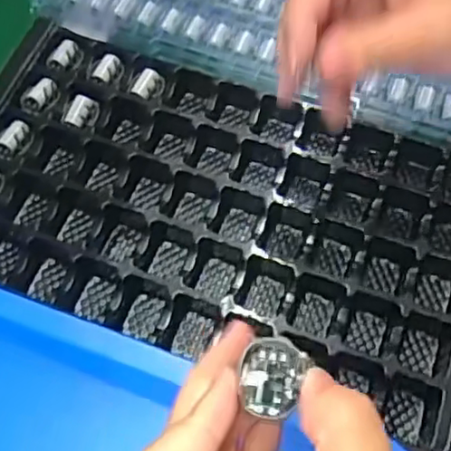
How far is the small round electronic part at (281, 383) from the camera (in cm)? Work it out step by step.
Opposite edges: (276, 336), (276, 420)
True size ≈ 3.1 cm
Size in pixels = 420 - 336 = 84 px
Focal length ≈ 630 px
Depth = focal length * true size / size in pixels = 630 * 3.1 / 84 = 23.2 cm
